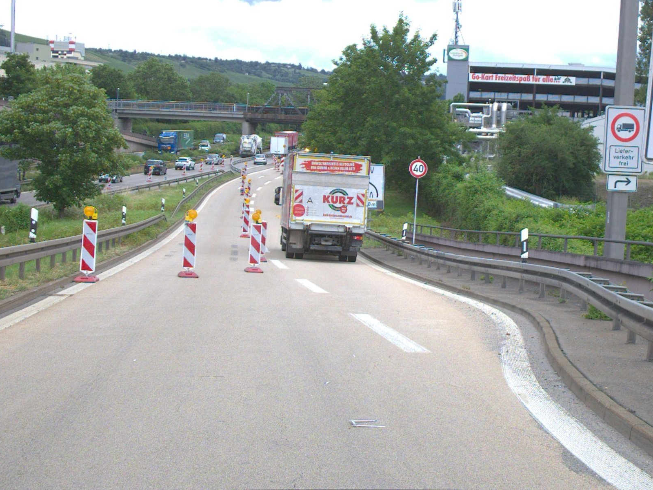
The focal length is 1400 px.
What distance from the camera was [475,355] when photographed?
15.8 m

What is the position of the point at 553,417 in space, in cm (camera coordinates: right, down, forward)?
(180, 136, 1105)

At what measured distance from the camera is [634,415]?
10381mm

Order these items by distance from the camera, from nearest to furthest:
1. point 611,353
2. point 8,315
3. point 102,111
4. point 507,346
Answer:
point 611,353
point 507,346
point 8,315
point 102,111

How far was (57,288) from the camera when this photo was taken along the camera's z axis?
80.0 feet

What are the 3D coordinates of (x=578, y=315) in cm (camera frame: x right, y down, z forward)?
(384, 106, 2134)

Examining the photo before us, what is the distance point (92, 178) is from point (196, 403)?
60303 mm

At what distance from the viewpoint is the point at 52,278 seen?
25461 mm

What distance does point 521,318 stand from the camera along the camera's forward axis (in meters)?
21.8

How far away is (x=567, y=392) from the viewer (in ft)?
41.9

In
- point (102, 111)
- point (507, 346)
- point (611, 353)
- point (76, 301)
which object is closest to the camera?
point (611, 353)

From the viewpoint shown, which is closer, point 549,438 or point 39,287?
point 549,438

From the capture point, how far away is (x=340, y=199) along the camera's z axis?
44.8m

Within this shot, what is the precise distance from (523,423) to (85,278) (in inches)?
735

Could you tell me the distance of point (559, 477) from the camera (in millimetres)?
8505

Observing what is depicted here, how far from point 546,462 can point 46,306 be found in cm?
1323

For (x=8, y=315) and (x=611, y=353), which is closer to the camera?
(x=611, y=353)

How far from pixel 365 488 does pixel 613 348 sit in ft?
28.0

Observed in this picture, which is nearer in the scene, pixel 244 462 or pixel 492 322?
pixel 244 462

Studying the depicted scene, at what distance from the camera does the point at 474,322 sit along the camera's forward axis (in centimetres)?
2061

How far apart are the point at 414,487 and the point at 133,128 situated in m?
62.8

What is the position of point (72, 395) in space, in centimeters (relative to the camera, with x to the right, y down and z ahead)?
(-210, 123, 1154)

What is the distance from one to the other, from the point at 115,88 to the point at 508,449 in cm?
6127
